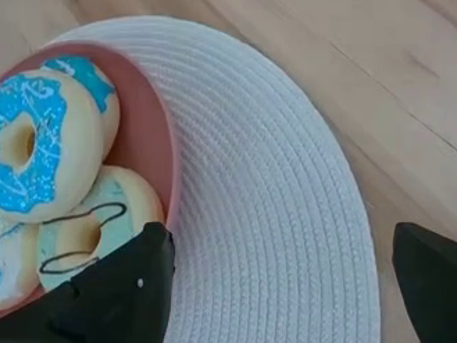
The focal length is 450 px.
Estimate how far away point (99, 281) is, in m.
0.075
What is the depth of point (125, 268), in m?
0.080
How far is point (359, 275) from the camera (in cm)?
21.5
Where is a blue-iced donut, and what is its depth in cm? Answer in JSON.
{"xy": [35, 157], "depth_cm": 22.9}
